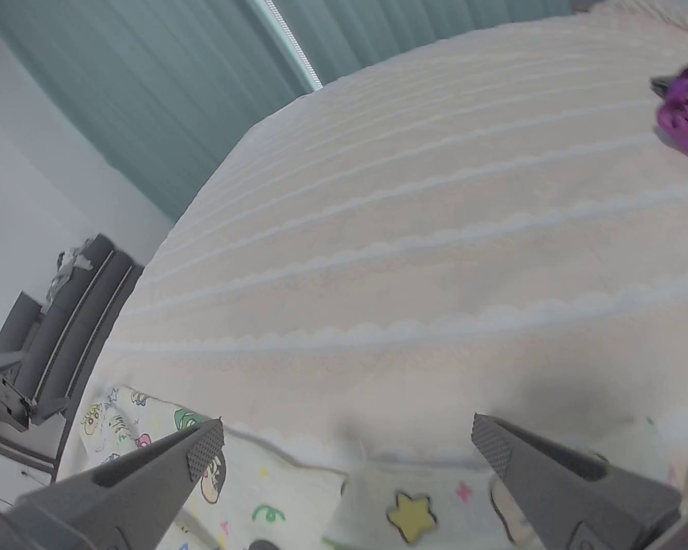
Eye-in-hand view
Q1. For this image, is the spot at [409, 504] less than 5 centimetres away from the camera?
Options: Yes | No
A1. No

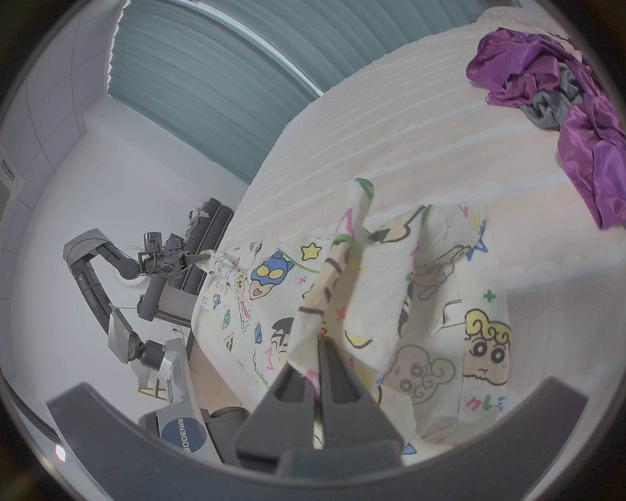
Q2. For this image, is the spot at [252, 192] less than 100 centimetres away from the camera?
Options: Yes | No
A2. Yes

